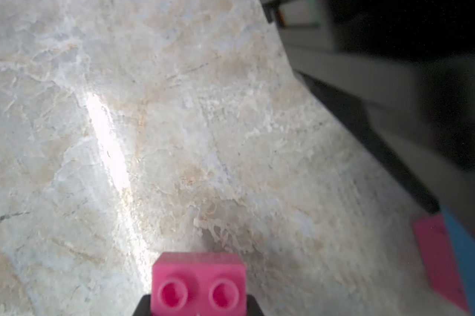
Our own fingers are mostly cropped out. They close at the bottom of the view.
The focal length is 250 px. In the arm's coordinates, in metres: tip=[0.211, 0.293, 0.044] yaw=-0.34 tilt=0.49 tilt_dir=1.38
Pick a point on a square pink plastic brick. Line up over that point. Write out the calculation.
Square pink plastic brick: at (198, 296)
Spot straight below the gripper: (207, 309)
Offset right in the image ~ -0.002 m
Offset up in the image ~ 0.009 m
Image right, in the arm's axes = (cos(yaw), sin(yaw)) = (cos(-0.34), sin(-0.34)) = (0.943, -0.333)
Image up, in the arm's axes = (-sin(yaw), cos(yaw)) = (0.333, 0.943)
Move = offset right * image right + offset up * image up = -0.002 * (0.943, -0.333) + 0.009 * (0.333, 0.943) = (0.001, 0.009) m
New position = tip + move = (0.211, 0.293) + (0.001, 0.009) = (0.212, 0.302) m
Distance to move = sqrt(0.001**2 + 0.009**2) = 0.009 m
Lined up before moving (within 0.02 m)? 0.009 < 0.02, so yes
